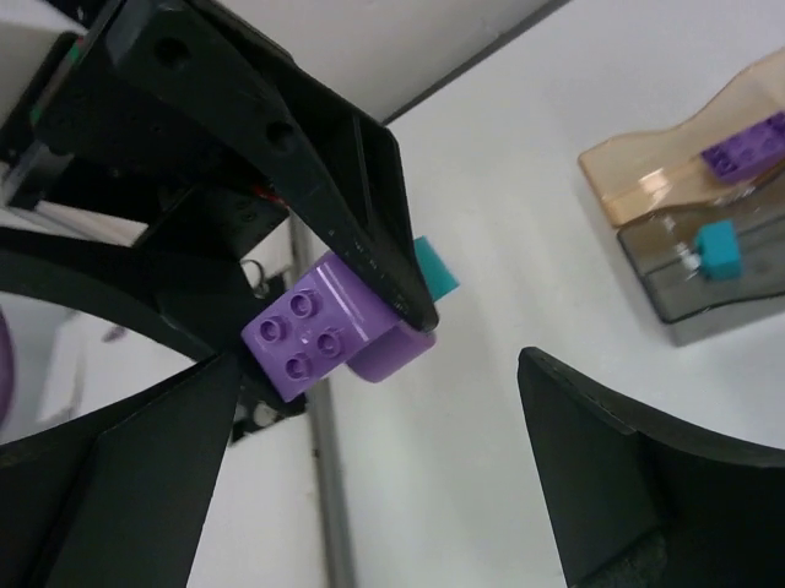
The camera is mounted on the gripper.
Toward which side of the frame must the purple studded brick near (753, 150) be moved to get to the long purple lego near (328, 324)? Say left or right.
left
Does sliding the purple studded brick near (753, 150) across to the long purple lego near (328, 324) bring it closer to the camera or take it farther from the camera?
closer
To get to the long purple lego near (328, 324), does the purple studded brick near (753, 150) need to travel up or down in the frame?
down
